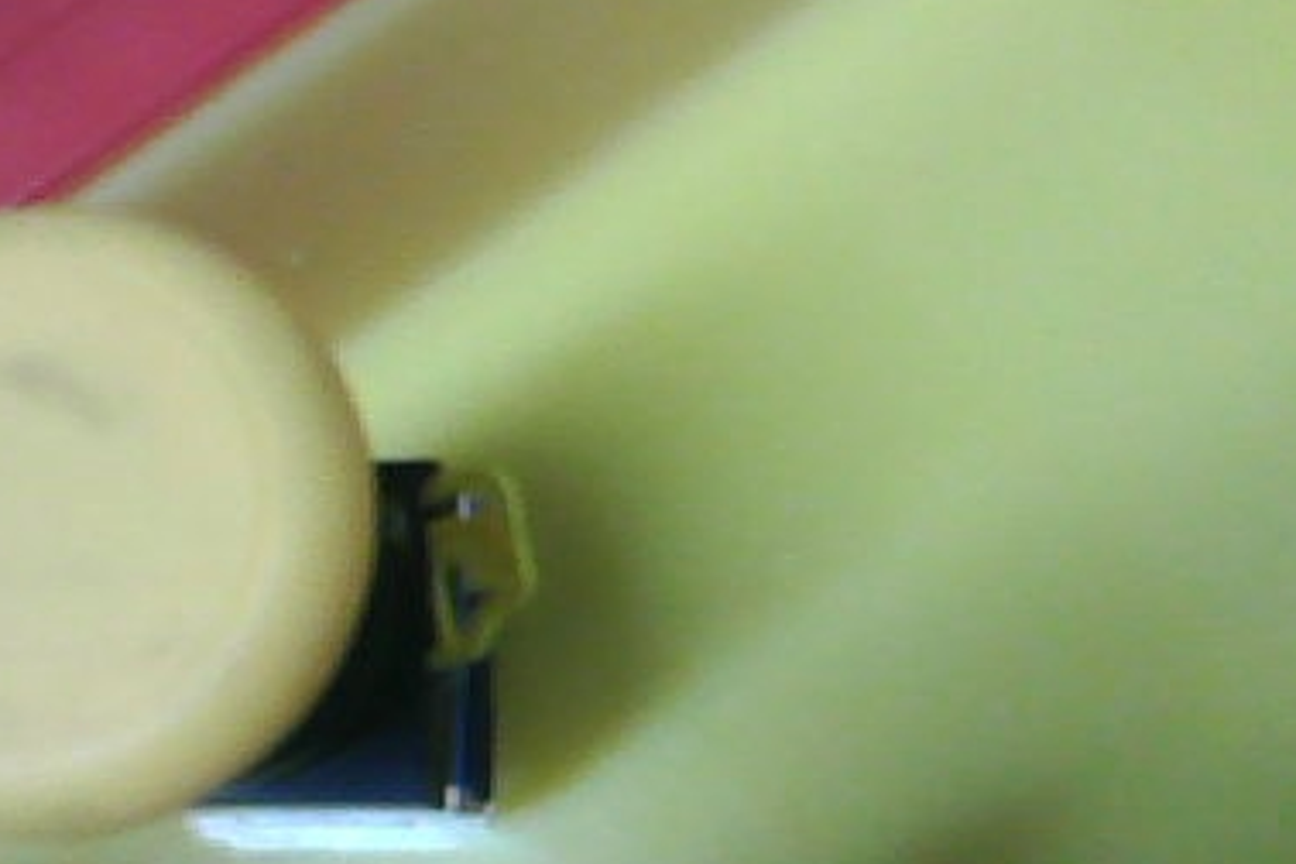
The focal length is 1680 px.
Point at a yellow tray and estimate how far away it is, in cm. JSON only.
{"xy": [1088, 372], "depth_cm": 17.3}
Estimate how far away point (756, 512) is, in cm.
17.3
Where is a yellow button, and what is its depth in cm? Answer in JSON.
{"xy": [53, 519], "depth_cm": 9.7}
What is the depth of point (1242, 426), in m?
0.171
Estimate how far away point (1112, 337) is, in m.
0.174
